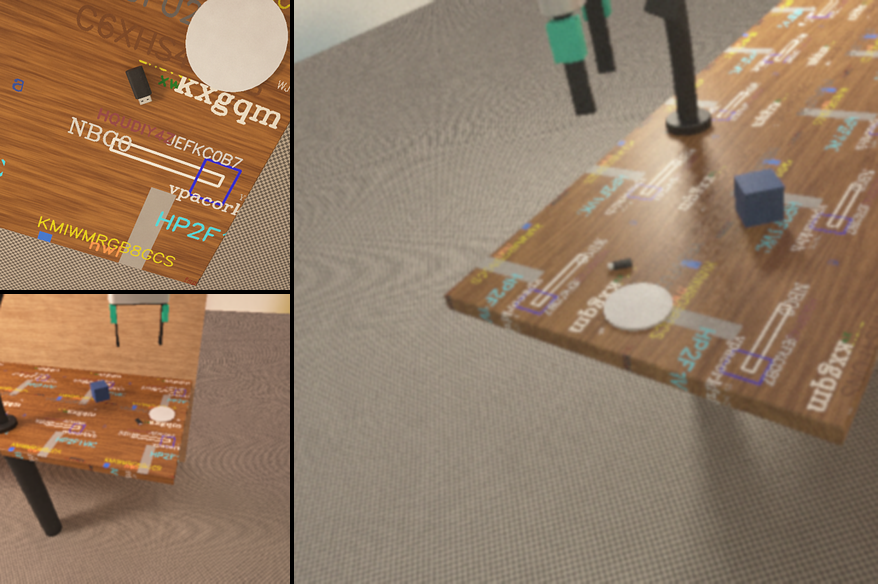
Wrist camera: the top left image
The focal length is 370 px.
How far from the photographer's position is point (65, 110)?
370 mm

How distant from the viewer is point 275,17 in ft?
1.053

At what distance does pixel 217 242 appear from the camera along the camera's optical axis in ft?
1.413

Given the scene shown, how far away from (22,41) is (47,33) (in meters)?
0.025

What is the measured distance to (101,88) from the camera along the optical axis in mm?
359

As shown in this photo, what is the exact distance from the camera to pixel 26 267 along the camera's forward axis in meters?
1.346

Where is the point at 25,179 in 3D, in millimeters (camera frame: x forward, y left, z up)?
(405, 129, -37)

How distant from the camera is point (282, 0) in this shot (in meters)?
0.318

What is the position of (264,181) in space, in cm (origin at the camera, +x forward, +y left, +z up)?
(116.0, -37.8, -11.5)

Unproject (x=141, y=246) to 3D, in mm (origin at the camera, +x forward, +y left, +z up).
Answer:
(438, 4, -119)

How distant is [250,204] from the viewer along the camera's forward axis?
47.11 inches

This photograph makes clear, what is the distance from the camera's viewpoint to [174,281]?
134.8cm

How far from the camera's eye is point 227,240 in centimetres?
126.1
